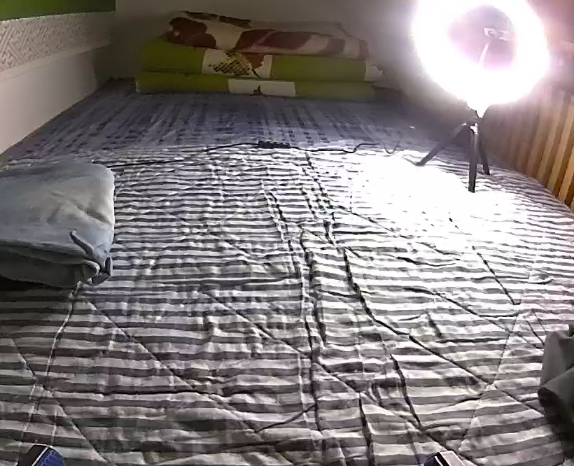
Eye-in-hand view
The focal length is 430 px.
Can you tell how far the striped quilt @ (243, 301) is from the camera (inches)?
18.9
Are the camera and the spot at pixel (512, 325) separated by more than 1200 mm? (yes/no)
no
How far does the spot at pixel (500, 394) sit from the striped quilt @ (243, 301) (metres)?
0.301
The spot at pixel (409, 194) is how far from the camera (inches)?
31.6
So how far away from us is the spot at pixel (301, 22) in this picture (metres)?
1.865
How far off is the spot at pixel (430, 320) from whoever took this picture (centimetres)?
48.2
